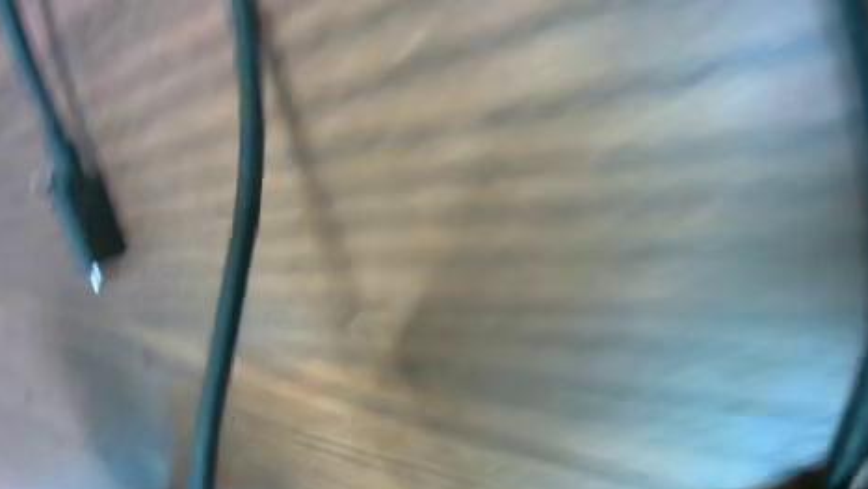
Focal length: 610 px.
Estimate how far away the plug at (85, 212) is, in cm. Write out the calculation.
True size ≈ 3.0 cm
Edge pixels: (62, 145), (103, 261)
Size in the image = √((103 − 62)² + (261 − 145)²) = 123 px
Depth = focal length × true size ÷ size in the image = 610 × 3.0 ÷ 123 = 14.9 cm
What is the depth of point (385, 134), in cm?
10.1
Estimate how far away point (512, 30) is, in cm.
8.2
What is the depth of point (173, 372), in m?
0.18
